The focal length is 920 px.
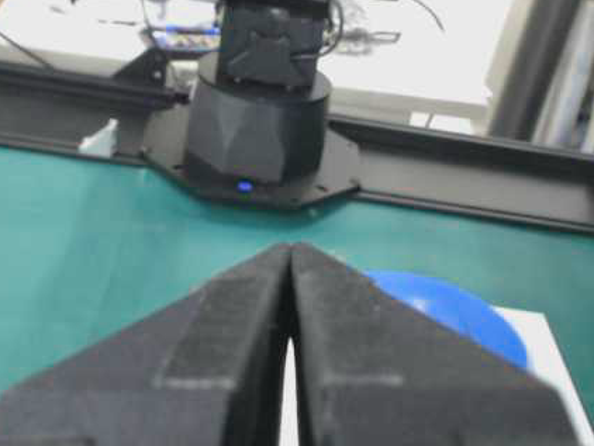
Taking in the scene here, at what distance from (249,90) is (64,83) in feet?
0.898

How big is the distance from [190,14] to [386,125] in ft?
1.235

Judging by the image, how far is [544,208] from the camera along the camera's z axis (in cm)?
80.5

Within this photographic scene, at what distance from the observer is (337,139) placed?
0.832 meters

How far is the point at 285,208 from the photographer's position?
2.387ft

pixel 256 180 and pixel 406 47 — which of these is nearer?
pixel 256 180

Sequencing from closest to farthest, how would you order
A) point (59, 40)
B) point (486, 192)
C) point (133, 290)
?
point (133, 290)
point (486, 192)
point (59, 40)

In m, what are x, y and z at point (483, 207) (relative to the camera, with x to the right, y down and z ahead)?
(0.161, -0.013, 0.790)

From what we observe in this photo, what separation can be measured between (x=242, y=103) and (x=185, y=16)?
489 mm

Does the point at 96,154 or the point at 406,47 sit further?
the point at 406,47

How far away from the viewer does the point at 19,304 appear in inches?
23.47

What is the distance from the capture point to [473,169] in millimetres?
858

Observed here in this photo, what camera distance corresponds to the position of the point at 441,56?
3.936ft

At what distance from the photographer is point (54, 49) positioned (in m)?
1.014

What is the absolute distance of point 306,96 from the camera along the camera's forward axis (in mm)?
703

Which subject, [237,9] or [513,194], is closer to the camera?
[237,9]

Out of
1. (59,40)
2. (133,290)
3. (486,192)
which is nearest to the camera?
(133,290)

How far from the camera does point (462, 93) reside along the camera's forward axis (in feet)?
3.606

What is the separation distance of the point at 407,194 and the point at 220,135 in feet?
0.583

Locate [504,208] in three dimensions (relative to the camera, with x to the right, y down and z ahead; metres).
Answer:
(0.181, -0.012, 0.797)

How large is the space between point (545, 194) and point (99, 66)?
501 millimetres

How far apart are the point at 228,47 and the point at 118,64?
0.374 meters

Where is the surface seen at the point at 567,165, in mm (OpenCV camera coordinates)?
(258, -55, 874)
